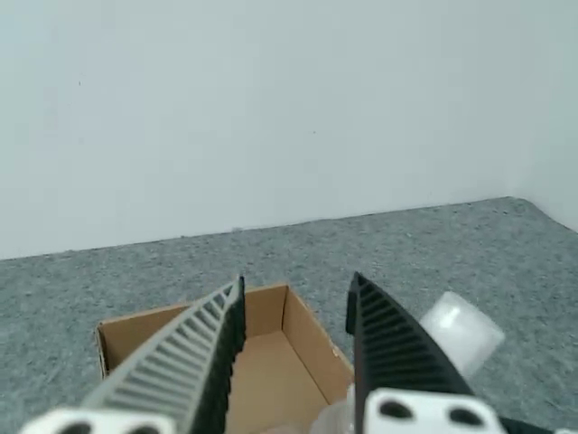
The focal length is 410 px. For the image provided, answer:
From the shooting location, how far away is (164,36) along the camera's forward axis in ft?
1.598

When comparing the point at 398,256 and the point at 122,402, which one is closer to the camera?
the point at 122,402

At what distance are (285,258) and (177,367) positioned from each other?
514mm

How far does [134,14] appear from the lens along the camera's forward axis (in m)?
0.464

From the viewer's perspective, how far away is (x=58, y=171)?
51.5 centimetres

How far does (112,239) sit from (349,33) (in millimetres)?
442

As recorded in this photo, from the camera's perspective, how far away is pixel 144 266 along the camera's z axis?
547 millimetres

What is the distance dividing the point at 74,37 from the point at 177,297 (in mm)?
321

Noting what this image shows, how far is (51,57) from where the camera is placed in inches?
17.96

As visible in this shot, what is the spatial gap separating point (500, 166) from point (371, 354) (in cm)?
85.4

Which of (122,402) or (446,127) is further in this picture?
(446,127)

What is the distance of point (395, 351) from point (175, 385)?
1.80 inches

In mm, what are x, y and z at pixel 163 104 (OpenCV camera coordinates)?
(-160, -150, 527)

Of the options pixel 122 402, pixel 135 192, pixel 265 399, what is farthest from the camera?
pixel 135 192

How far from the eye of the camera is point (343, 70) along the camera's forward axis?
23.26 inches

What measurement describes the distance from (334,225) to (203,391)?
0.611 m

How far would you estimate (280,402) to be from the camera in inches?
15.80

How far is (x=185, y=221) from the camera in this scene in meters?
0.614

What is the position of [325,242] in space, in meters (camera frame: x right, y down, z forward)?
(0.059, 0.035, 0.638)

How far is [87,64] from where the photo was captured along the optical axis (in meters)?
0.475

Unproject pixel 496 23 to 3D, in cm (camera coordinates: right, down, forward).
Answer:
(32.6, -30.7, 63.9)

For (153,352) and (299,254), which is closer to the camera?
(153,352)

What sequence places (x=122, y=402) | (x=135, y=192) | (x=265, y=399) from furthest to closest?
(x=135, y=192) → (x=265, y=399) → (x=122, y=402)
